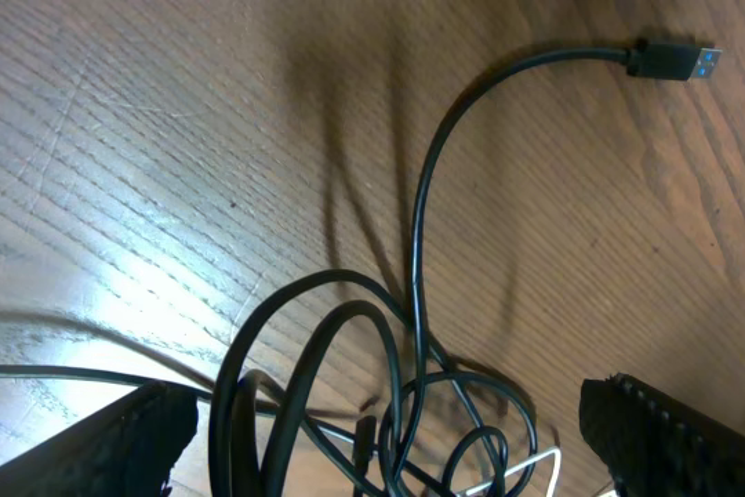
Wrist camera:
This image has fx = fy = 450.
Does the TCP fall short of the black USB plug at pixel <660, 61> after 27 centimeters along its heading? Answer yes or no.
No
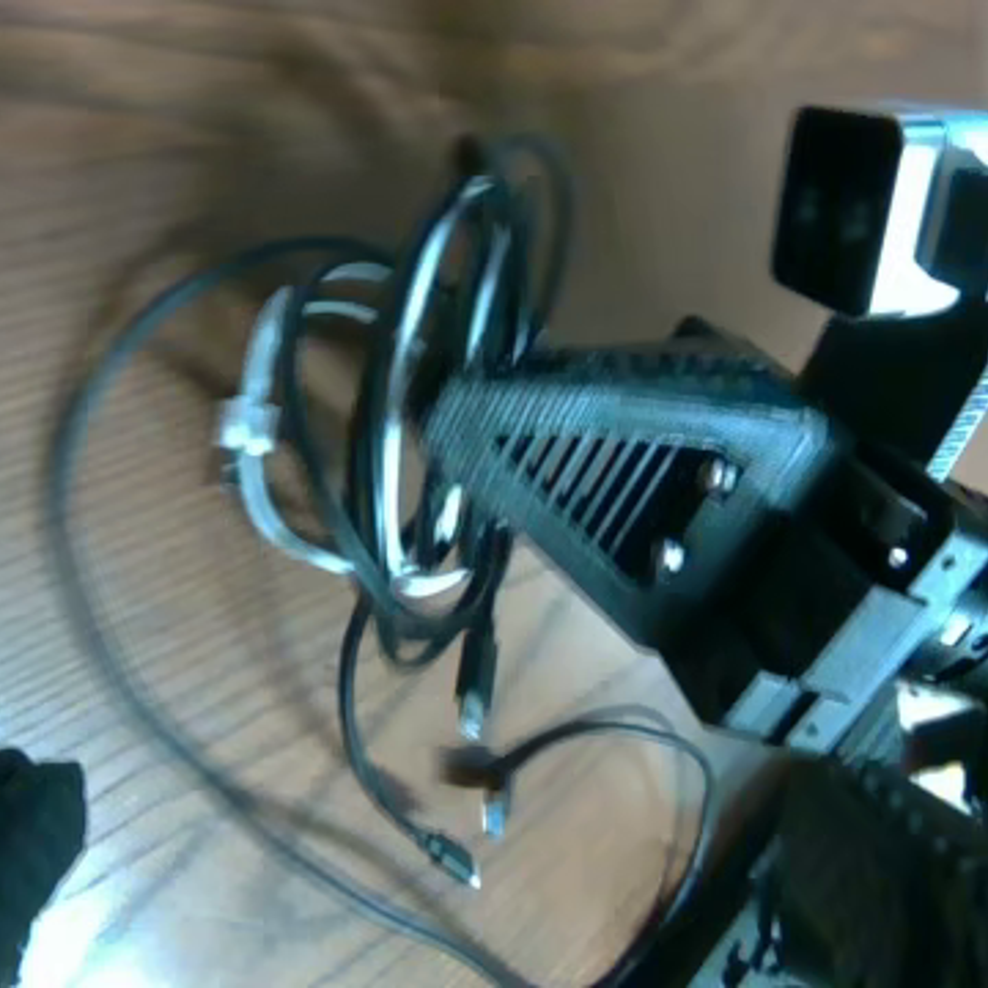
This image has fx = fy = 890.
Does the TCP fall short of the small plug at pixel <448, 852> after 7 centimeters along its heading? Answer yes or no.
Yes
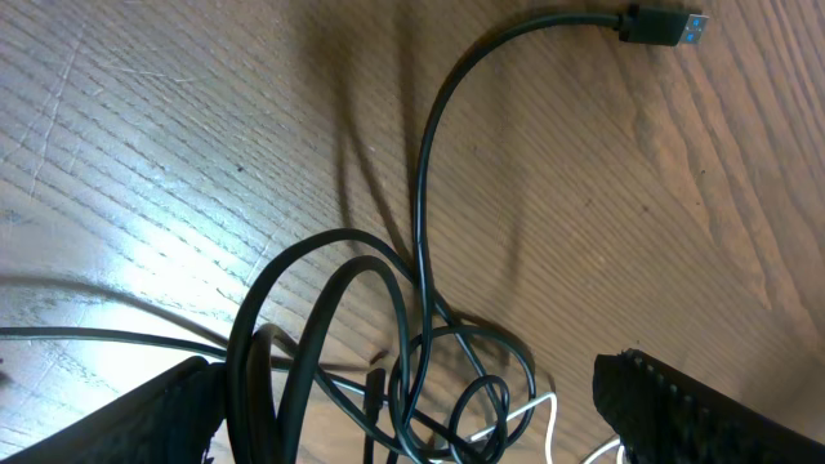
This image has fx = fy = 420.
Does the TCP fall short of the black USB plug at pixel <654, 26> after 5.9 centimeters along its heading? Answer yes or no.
Yes
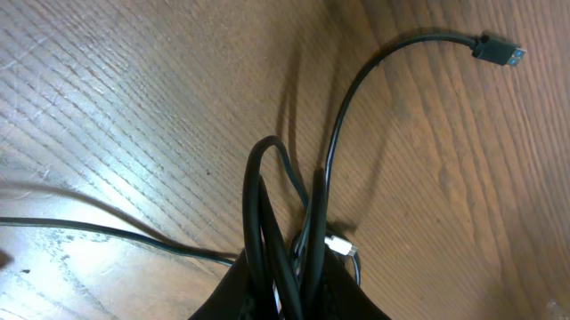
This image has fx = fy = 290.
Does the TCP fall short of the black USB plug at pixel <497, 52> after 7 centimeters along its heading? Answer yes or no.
Yes
